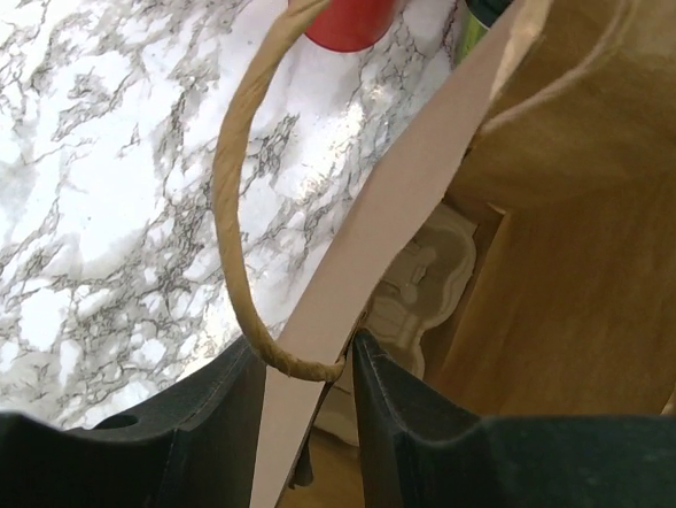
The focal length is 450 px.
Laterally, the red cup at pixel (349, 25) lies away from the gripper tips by 2.6 cm to the right.
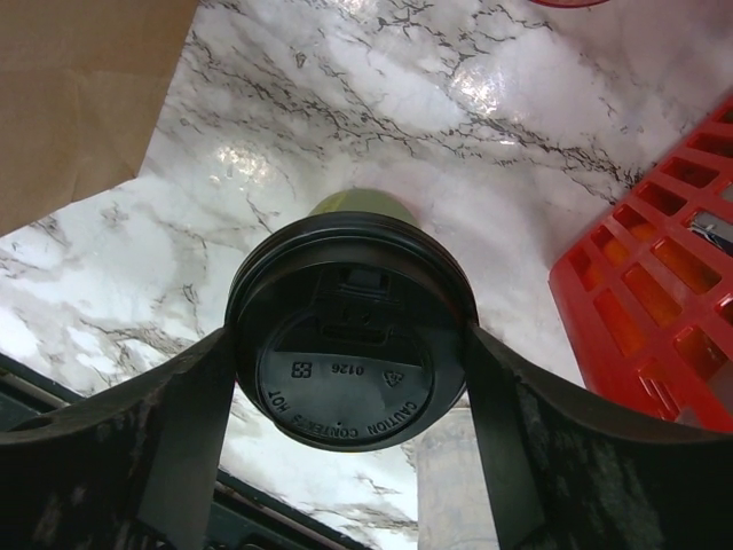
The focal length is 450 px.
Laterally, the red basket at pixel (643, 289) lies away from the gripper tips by 10.9 cm to the right.
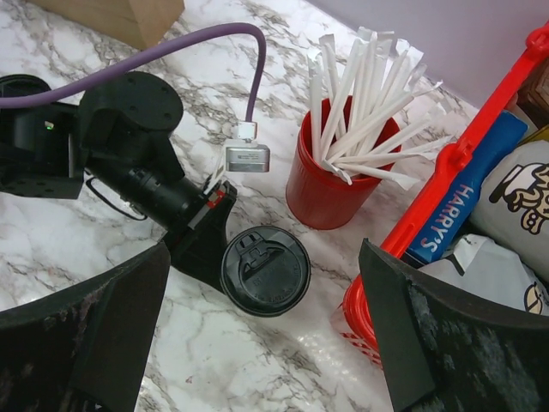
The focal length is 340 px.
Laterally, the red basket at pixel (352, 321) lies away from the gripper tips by 5.1 cm to the right.
